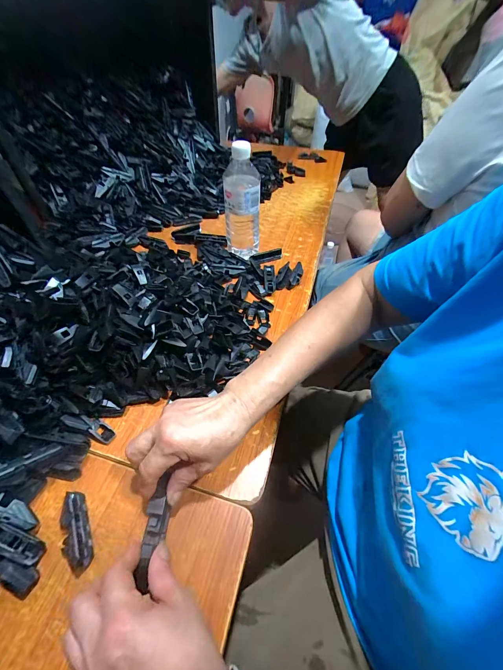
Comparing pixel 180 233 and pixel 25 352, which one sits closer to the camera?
pixel 25 352

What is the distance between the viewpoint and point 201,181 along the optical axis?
2.588 ft

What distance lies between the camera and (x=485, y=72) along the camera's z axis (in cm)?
38.6

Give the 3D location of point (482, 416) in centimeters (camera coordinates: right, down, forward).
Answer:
(15.6, 5.5, 19.0)

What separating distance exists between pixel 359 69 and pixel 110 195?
3.387 feet

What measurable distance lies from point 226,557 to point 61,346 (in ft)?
1.006

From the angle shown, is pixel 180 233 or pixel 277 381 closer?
pixel 277 381

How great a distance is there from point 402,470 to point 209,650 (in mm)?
195

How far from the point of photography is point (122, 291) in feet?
1.295

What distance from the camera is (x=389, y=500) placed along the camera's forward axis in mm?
242

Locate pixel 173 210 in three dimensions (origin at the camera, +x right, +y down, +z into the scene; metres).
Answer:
(-0.201, -0.323, 0.728)

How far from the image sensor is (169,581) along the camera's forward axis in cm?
24.4

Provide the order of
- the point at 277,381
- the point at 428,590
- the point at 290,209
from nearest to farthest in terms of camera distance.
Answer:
the point at 428,590
the point at 277,381
the point at 290,209

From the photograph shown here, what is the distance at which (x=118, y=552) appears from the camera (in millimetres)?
284

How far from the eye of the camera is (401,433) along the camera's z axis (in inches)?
9.36

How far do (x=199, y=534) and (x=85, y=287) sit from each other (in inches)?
13.71

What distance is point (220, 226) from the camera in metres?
0.722

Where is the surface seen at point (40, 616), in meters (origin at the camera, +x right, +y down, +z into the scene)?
(-0.192, 0.257, 0.256)

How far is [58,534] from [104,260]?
0.405 meters

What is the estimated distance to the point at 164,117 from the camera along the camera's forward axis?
83.1 centimetres

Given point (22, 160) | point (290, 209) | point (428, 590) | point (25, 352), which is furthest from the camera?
point (290, 209)

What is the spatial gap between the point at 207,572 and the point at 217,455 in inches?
4.58

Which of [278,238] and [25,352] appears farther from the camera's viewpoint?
[278,238]
